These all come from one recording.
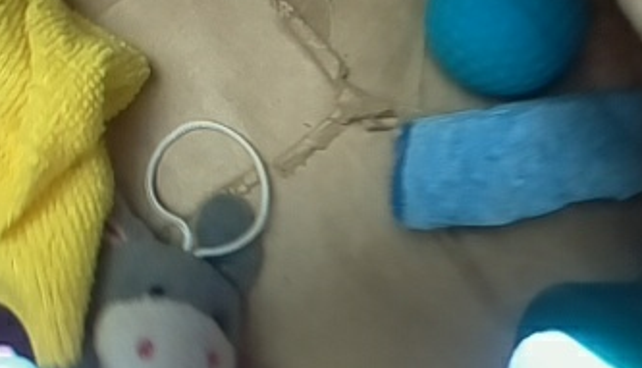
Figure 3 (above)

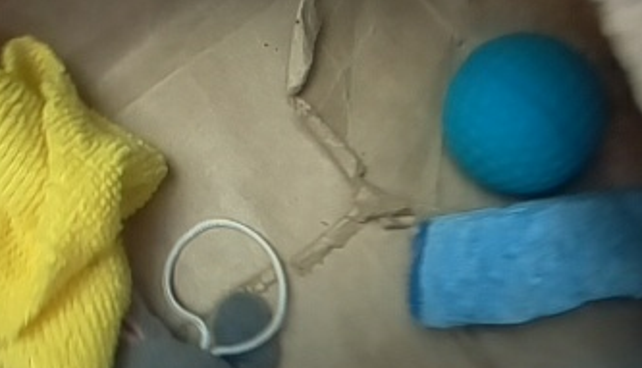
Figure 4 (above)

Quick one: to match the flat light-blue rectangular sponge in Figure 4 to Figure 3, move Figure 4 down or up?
up
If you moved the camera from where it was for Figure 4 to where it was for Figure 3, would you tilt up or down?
down
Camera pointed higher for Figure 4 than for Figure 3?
yes
